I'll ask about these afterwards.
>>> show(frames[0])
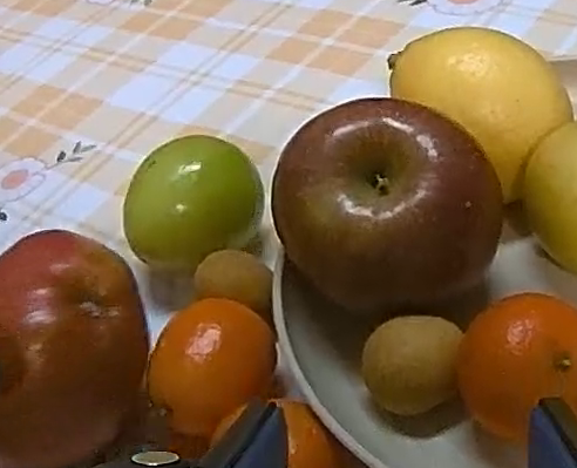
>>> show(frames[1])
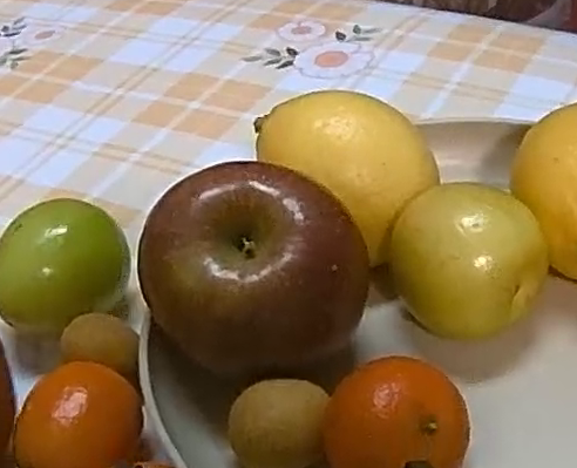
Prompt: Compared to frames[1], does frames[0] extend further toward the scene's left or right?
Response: Left.

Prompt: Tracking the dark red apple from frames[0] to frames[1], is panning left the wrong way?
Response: No.

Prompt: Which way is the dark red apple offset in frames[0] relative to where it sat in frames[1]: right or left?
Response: Right.

